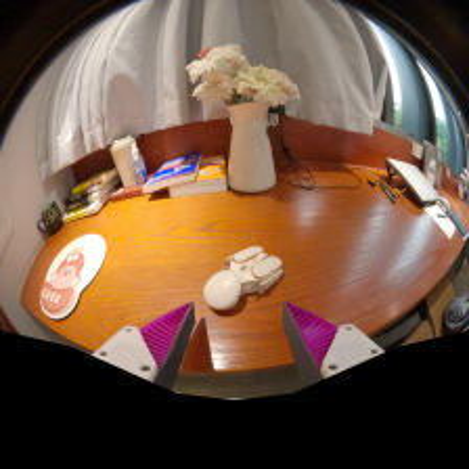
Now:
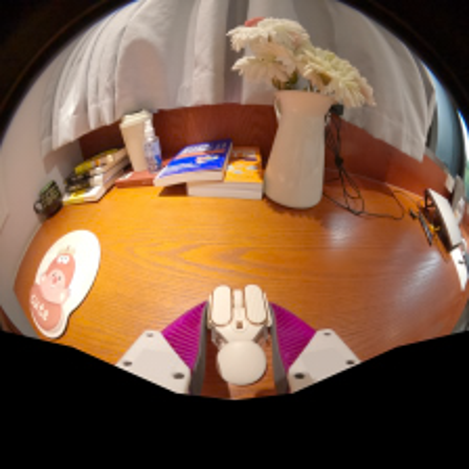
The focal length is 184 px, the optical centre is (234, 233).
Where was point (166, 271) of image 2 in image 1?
[159, 245]
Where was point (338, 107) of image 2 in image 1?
[279, 108]
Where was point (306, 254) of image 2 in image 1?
[263, 219]
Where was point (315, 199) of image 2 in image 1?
[269, 183]
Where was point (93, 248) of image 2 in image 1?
[99, 243]
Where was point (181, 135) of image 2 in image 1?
[160, 153]
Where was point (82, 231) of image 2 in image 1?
[87, 235]
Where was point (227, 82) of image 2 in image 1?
[190, 106]
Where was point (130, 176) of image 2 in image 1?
[123, 190]
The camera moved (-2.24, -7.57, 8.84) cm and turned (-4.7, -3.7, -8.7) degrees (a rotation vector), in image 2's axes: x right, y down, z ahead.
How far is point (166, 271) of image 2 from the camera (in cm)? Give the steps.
In image 1: (159, 245)
Lens distortion: too large to triangulate
Depth ~ 23.5 cm
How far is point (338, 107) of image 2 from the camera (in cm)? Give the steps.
In image 1: (279, 108)
Lens distortion: too large to triangulate
Depth ~ 26.8 cm
